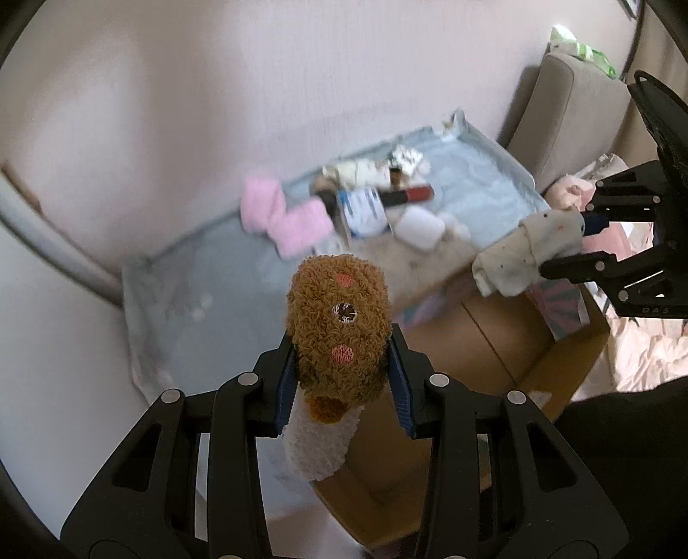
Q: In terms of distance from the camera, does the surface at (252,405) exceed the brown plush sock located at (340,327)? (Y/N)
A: N
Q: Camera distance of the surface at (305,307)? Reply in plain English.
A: Its depth is about 0.108 metres.
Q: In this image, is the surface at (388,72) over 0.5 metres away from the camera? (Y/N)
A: N
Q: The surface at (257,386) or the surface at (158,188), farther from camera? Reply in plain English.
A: The surface at (158,188), it's more distant.
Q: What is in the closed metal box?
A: The box is open and looks like cardboard.
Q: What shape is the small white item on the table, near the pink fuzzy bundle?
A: It is roughly a rectangle with rounded corners.
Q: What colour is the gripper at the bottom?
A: The gripper is black.
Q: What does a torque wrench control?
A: How tightly a fastener is turned.
